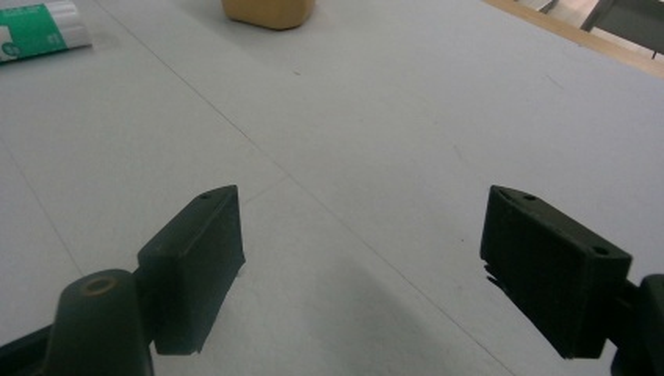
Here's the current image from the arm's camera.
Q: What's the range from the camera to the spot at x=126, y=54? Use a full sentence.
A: The spot at x=126, y=54 has a depth from the camera of 21.8 centimetres.
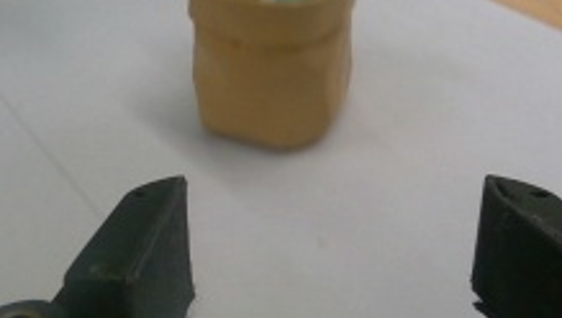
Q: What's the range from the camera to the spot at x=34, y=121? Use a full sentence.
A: The spot at x=34, y=121 has a depth from the camera of 28.2 centimetres.
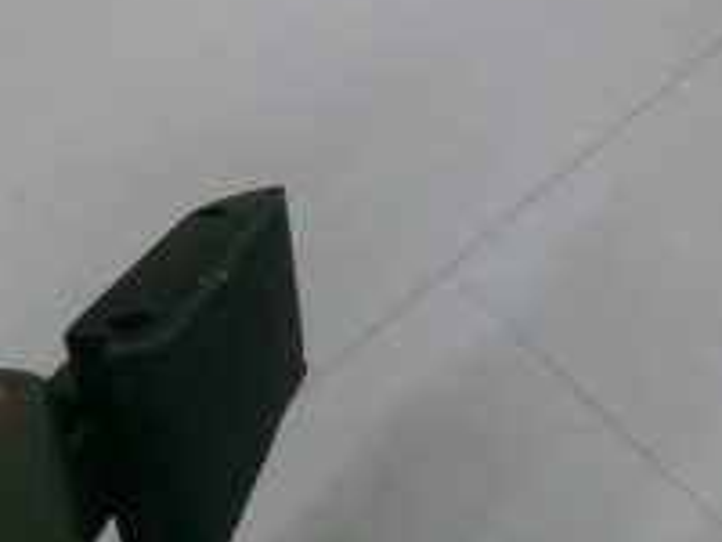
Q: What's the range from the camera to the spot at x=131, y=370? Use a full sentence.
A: The spot at x=131, y=370 has a depth from the camera of 8.0 centimetres.
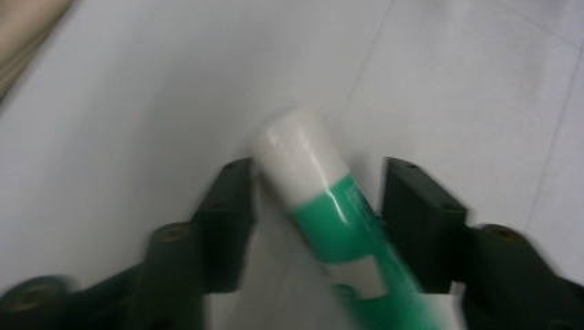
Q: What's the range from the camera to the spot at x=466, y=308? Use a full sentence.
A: The spot at x=466, y=308 has a depth from the camera of 6.5 centimetres.
